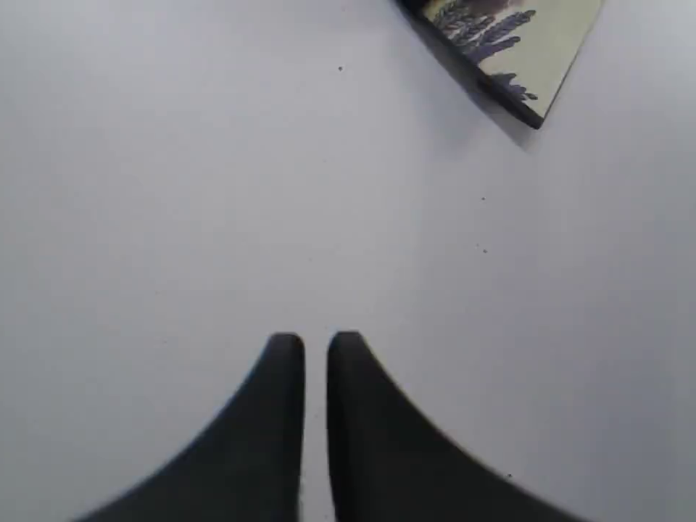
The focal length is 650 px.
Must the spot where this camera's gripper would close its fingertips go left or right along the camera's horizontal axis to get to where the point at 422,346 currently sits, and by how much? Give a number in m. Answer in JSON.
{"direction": "right", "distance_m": 0.033}

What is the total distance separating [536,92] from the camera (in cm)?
25.1

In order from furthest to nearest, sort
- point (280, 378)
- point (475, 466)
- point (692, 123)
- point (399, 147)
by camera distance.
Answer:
1. point (692, 123)
2. point (399, 147)
3. point (280, 378)
4. point (475, 466)

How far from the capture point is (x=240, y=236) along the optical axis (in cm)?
21.4

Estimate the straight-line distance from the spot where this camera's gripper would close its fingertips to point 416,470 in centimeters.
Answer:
5.1

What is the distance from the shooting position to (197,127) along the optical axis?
0.206 meters

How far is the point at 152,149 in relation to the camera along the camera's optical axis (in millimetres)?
201

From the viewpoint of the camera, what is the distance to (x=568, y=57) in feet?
0.857

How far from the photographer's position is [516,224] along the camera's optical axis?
262 mm

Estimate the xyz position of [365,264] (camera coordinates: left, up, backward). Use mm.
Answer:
(-6, -1, -234)

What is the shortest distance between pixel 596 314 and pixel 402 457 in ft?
0.740

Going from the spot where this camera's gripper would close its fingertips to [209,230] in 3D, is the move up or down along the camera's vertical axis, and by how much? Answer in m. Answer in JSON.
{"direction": "up", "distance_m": 0.032}

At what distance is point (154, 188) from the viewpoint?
0.661 ft

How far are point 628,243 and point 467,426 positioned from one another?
108 millimetres

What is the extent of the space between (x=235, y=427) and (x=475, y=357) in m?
0.183

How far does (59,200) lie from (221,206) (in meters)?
0.049

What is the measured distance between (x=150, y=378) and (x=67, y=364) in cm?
2.5

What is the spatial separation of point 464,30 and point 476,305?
10.3cm

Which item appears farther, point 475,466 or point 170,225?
point 170,225

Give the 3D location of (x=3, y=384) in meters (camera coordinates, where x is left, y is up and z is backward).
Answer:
(0.099, -0.035, -0.185)

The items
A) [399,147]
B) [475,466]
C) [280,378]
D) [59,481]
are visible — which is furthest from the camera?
[399,147]

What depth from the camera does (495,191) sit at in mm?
257

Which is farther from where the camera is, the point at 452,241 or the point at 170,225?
the point at 452,241

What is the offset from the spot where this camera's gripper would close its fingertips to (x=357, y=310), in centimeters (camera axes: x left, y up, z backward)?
(-0.9, 0.5, -11.0)

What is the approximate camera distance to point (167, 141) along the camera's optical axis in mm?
202

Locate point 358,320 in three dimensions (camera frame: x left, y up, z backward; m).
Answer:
(-0.004, -0.021, -0.234)

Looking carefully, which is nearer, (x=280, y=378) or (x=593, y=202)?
(x=280, y=378)
